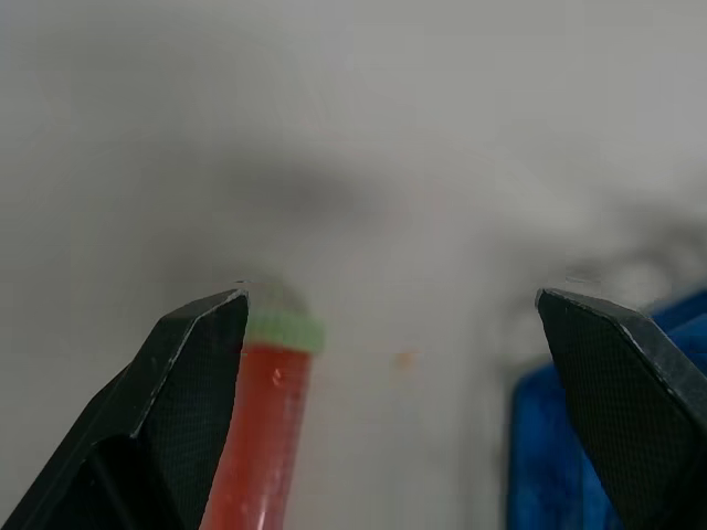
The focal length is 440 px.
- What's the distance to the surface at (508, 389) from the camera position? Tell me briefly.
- About 19.7 cm from the camera.
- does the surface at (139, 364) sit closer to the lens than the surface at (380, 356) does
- Yes.
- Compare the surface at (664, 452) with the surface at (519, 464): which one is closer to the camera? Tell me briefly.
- The nearer one is the surface at (664, 452).
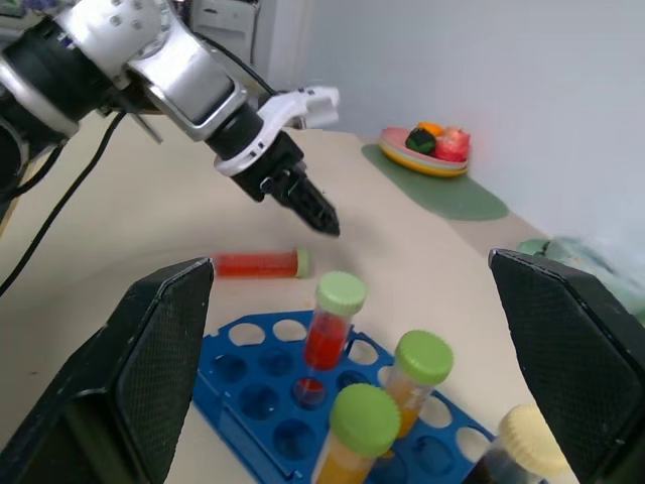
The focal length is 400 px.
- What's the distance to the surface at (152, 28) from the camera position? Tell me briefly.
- About 26.3 cm from the camera.
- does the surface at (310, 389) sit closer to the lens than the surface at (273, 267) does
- Yes.
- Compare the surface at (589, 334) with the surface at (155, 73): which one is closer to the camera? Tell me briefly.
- The nearer one is the surface at (589, 334).
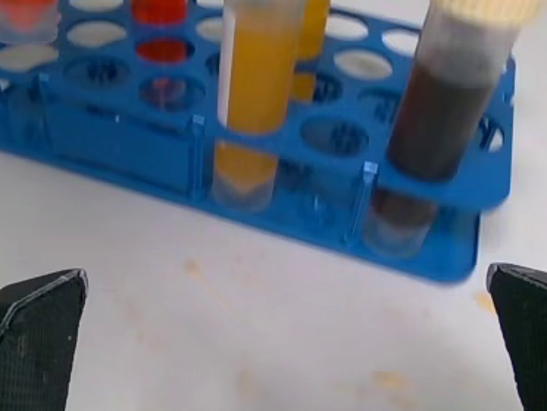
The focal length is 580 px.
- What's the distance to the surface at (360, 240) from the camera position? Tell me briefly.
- About 24.8 cm from the camera.
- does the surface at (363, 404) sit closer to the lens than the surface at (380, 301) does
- Yes.
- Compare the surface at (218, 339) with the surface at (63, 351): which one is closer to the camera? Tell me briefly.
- The nearer one is the surface at (63, 351).
